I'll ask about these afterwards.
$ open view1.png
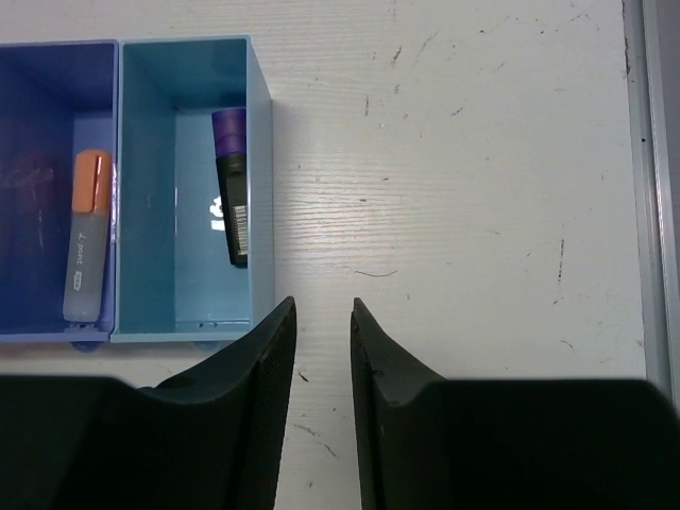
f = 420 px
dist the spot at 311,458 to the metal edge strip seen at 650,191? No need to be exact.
0.30 metres
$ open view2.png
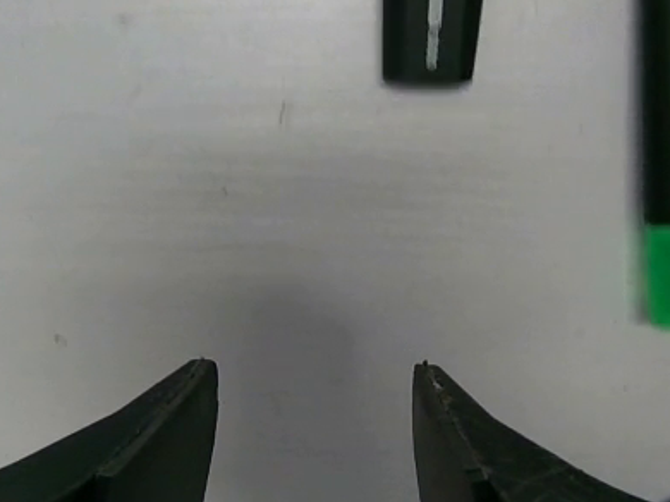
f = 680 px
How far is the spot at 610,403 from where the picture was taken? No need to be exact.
0.22 metres
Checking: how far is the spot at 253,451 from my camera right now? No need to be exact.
0.22 metres
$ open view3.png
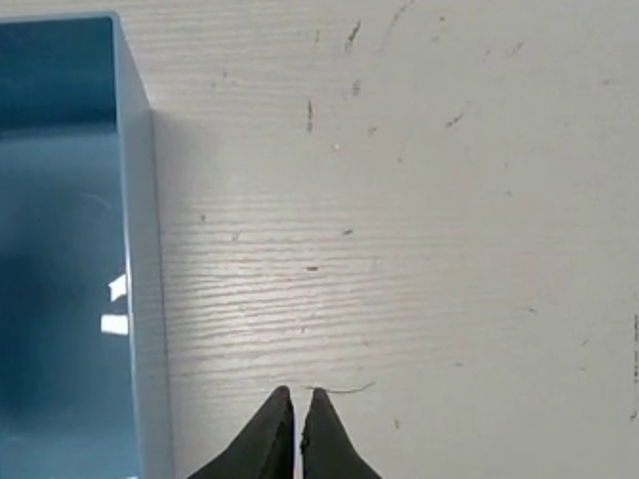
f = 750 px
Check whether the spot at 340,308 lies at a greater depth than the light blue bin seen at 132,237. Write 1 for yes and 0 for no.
1
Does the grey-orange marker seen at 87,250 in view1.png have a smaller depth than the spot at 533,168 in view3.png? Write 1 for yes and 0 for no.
1
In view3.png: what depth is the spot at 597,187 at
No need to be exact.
0.33 metres
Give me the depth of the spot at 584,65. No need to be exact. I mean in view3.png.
0.35 metres
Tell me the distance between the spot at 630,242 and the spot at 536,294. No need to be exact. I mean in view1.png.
0.08 metres
